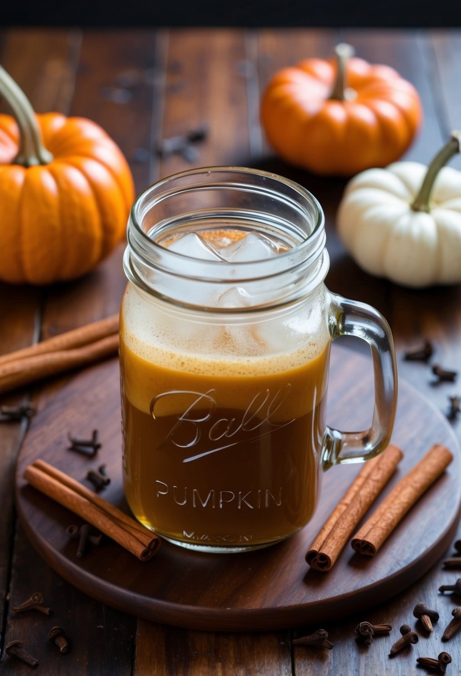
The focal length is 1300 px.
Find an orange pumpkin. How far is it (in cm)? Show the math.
Pixel: (339, 114)
Endpoints: (261, 113), (422, 115)
Span in the image = sqrt((422 - 261)^2 + (115 - 113)^2) = 161 px
Real span ≈ 9.3 cm
Distance = focal length * real span / span in the image = 1300 * 9.3 / 161 = 75.1 cm
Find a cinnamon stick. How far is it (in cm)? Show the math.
Pixel: (88, 512)
Endpoints: (25, 469), (152, 554)
Span in the image = sqrt((152 - 25)^2 + (554 - 469)^2) = 153 px
Real span ≈ 5.8 cm
Distance = focal length * real span / span in the image = 1300 * 5.8 / 153 = 49.3 cm
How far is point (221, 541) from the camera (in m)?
0.475
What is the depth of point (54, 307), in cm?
64.5
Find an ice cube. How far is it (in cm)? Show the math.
Pixel: (250, 249)
Endpoints: (219, 253), (276, 244)
Span in the image = sqrt((276 - 219)^2 + (253 - 244)^2) = 58 px
Real span ≈ 2.1 cm
Distance = focal length * real span / span in the image = 1300 * 2.1 / 58 = 47.1 cm
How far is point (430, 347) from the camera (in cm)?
60.7
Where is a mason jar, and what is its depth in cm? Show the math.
Pixel: (236, 359)
Endpoints: (231, 167), (238, 551)
Span in the image = sqrt((238 - 231)^2 + (551 - 167)^2) = 384 px
Real span ≈ 13.5 cm
Distance = focal length * real span / span in the image = 1300 * 13.5 / 384 = 45.7 cm
